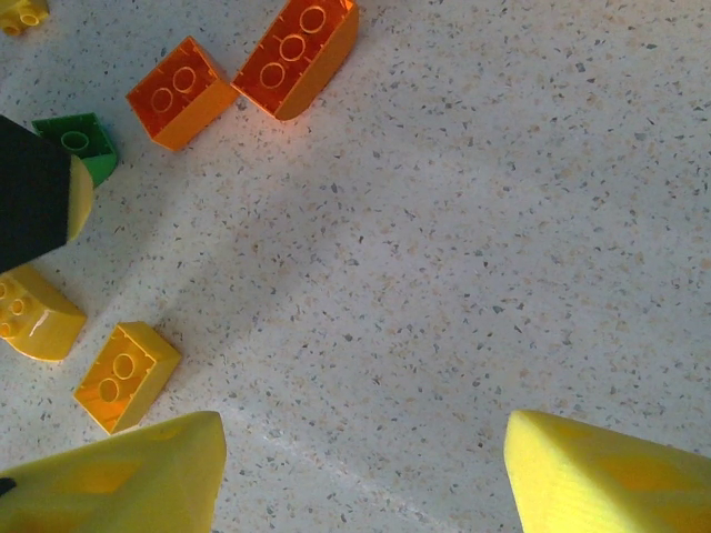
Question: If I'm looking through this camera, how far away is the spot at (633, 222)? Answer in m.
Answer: Somewhere near 0.182 m.

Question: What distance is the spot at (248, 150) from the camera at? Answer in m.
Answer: Approximately 0.232 m.

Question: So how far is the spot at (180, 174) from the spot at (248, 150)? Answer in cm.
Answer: Just about 4.3 cm.

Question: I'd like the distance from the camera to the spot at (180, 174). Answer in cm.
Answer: 24.2 cm.

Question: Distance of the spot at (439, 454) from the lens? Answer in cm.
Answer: It's about 19.8 cm away.

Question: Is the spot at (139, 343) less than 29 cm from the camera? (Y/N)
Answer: Y

